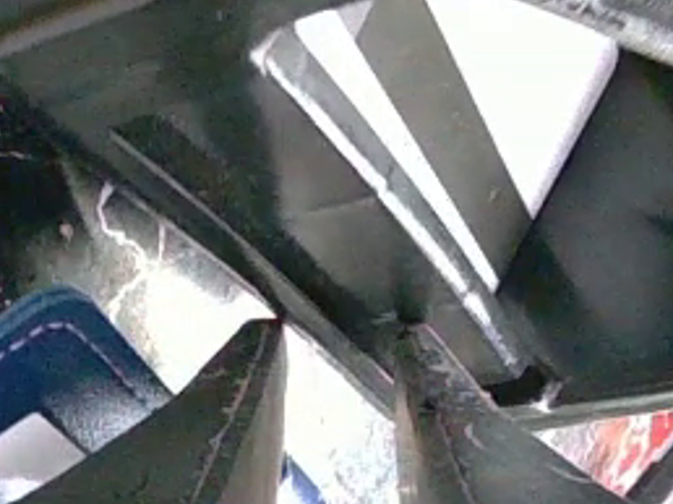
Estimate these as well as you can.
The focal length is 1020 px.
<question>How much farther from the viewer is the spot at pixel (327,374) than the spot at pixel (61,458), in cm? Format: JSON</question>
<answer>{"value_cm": 7.1}</answer>
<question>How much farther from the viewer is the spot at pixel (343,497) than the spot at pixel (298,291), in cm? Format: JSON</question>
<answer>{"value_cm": 9.4}</answer>
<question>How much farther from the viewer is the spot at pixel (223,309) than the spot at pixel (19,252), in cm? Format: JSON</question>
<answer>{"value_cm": 3.6}</answer>
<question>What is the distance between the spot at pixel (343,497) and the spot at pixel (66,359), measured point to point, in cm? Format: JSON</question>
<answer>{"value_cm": 11.7}</answer>
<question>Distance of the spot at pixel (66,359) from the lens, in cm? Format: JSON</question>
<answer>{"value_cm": 12.9}</answer>
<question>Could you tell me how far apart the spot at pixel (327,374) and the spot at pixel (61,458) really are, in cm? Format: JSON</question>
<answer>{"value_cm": 7.9}</answer>
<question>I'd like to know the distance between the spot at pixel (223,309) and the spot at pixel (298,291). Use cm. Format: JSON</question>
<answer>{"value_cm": 3.9}</answer>
